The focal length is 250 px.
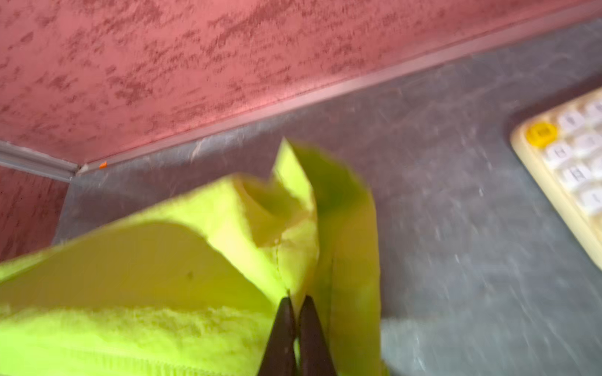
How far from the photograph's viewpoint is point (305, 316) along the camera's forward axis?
0.278ft

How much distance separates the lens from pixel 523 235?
22.1 centimetres

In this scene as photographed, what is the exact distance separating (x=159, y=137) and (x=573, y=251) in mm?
606

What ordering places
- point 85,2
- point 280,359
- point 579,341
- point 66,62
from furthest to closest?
1. point 66,62
2. point 85,2
3. point 579,341
4. point 280,359

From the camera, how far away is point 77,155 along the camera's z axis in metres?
0.58

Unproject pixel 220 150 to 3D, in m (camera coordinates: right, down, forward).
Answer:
(-0.132, -0.058, 0.400)

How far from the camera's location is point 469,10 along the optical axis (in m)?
0.26

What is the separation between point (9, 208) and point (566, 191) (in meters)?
0.93

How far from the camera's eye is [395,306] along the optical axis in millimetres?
248

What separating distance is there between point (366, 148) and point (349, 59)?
0.12 m

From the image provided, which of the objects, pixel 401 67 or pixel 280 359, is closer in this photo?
pixel 280 359

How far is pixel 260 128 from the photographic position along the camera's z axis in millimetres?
375

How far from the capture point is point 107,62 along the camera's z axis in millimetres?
306

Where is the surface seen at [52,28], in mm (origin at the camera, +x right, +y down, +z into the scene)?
(-279, -168, 258)

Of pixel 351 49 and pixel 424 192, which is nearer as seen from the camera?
pixel 424 192

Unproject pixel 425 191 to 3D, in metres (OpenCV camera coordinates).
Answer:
(0.128, 0.003, 0.261)

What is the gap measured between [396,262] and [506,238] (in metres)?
0.09

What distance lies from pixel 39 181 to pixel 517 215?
91.1cm

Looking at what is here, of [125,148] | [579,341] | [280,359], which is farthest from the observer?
[125,148]

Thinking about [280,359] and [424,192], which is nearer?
[280,359]

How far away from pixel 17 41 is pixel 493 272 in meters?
0.56

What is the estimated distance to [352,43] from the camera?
0.30 meters

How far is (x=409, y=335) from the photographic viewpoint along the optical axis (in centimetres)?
23.8
